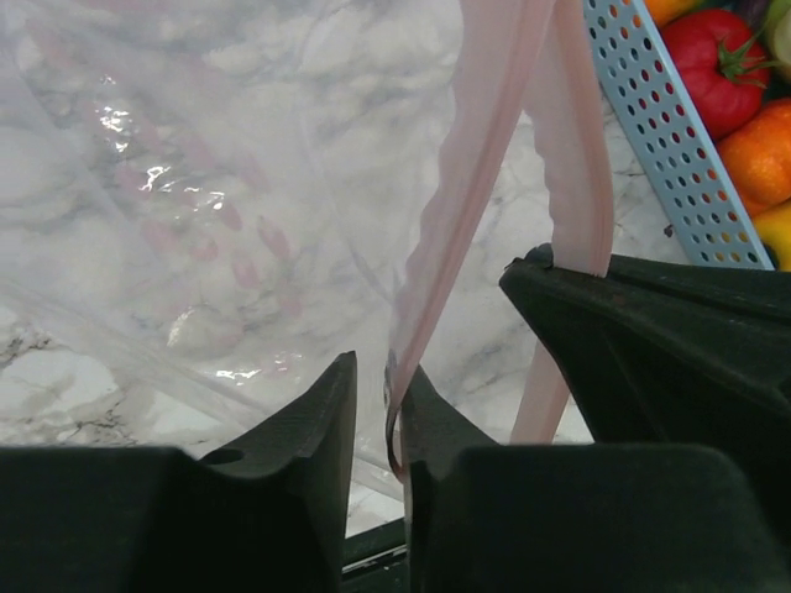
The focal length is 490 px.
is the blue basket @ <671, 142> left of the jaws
no
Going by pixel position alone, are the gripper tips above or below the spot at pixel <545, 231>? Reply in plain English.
The gripper tips appear below the spot at pixel <545, 231> in the image.
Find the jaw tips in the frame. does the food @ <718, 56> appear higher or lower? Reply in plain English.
The food @ <718, 56> is higher in the frame.
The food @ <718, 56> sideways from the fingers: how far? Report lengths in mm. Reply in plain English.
Looks like 204 mm to the right.
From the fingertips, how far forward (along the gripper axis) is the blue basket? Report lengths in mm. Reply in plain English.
The blue basket is 202 mm ahead.
